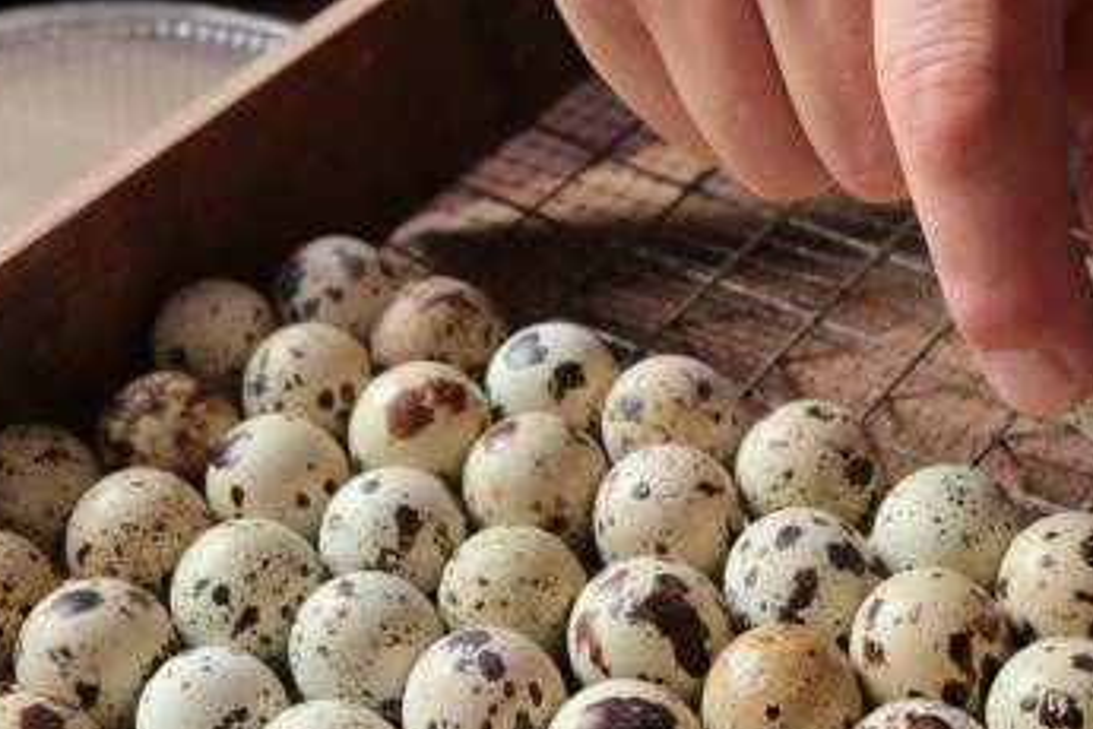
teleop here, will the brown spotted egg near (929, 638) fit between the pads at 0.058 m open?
Yes
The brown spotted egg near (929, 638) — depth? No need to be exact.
0.60 m
